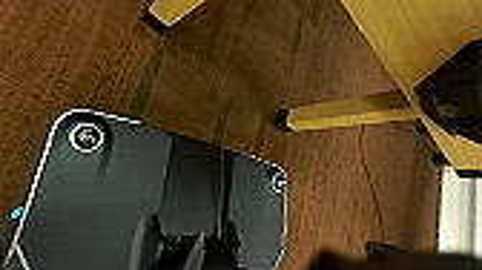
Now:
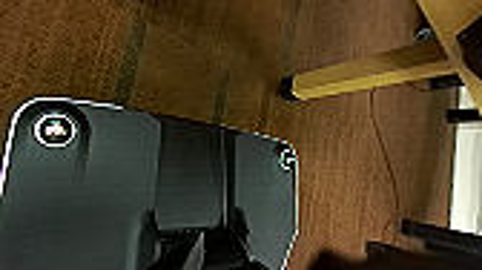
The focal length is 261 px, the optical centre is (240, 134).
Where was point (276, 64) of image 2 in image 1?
[274, 98]
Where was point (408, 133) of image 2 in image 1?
[395, 171]
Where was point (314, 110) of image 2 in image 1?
[306, 141]
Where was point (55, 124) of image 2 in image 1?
[87, 132]
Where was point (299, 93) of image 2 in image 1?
[293, 125]
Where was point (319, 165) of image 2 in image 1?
[309, 193]
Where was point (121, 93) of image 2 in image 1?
[135, 111]
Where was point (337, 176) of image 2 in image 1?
[325, 206]
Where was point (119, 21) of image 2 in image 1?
[139, 50]
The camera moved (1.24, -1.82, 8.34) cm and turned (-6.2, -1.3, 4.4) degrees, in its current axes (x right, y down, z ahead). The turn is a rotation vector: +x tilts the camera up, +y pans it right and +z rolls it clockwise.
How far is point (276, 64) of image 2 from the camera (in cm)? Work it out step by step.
In image 1: (274, 98)
Lens distortion: small
Corrected for the turn = (274, 98) rotated by (6.2, 1.3, -4.4) degrees = (277, 66)
Disparity in y = 66 - 64 = 2 px, too small to triangulate
Depth by eye ≈ 111.2 cm
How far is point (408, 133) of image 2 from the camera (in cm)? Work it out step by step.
In image 1: (395, 171)
Lens distortion: small
Corrected for the turn = (395, 171) rotated by (6.2, 1.3, -4.4) degrees = (403, 131)
Disparity in x = 403 - 408 = -5 px, too small to triangulate
Depth by eye ≈ 200.7 cm
